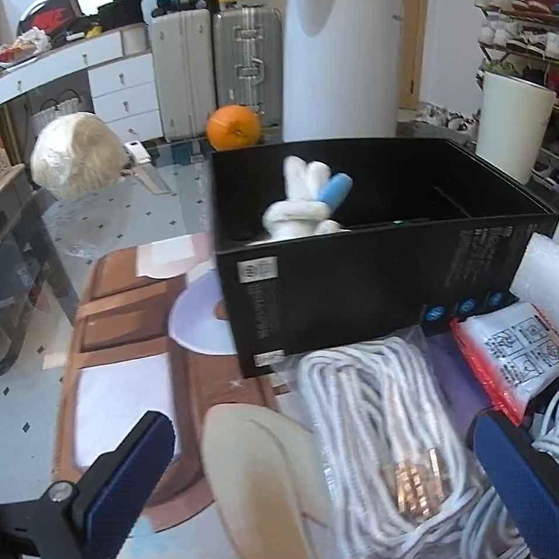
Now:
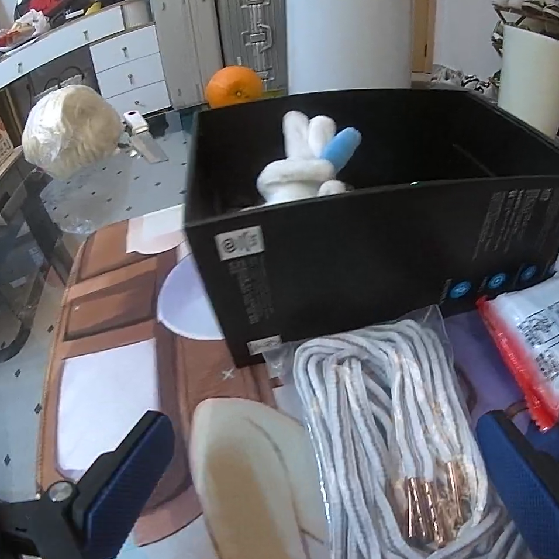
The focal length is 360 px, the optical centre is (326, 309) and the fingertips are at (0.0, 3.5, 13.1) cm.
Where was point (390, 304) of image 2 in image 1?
[377, 324]
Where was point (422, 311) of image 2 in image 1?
[406, 330]
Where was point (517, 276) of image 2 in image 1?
[485, 301]
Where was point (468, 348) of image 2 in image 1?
[442, 362]
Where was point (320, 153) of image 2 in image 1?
[317, 195]
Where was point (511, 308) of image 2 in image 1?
[479, 328]
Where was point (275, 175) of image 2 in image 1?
[280, 214]
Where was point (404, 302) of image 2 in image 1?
[389, 323]
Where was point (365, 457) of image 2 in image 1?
[361, 445]
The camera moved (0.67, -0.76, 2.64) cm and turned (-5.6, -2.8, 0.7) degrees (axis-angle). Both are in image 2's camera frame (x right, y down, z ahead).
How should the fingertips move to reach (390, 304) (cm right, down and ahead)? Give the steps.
In image 1: (377, 324)
Lens distortion: small
Without the rotation = (377, 324) rotated by (5.6, 2.8, -0.7) degrees = (395, 288)
Shift in y = 288 − 304 = -16 px
Pixels from centre = 288 − 309 = -21 px
Depth = (focal length × move down − pixels from centre × move ahead) ÷ shift = (360 × (-0.76) − (-21) × 2.64) ÷ (-16) = (-273.6 − (-55.44)) ÷ (-16) = -218.16 ÷ (-16) = 13.6 cm
Right of the camera = (x − centre x) × depth ÷ focal length = (390 − 326) × 13.6 ÷ 360 = 2.4 cm
Down from the camera = (y − centre y) × depth ÷ focal length = (304 − 309) × 13.6 ÷ 360 = -0.2 cm
Offset = (right, down, depth) − fingertips = (2.4, -0.2, 13.6) − (0.0, 3.5, 13.1) = (2.4, -3.7, 0.5) cm
Between the fingers? no
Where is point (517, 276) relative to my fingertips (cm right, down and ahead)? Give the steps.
In image 1: (485, 301)
Lens distortion: too large to triangulate
Depth by eye ≈ 15.7 cm
Right of the camera ≈ 9.3 cm
Down from the camera ≈ -1.6 cm
Offset = (right, down, depth) − fingertips = (9.3, -1.6, 15.7) − (0.0, 3.5, 13.1) = (9.3, -5.1, 2.6) cm
Between the fingers? no
